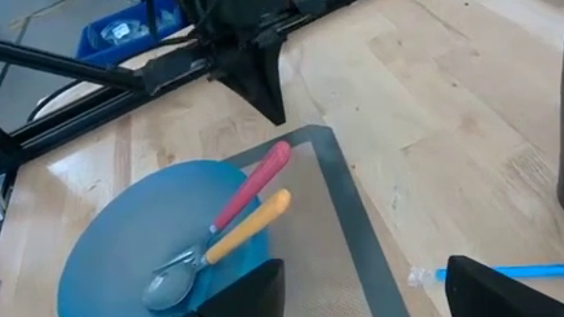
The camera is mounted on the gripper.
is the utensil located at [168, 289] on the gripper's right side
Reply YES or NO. NO.
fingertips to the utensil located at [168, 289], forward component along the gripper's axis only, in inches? 8.2
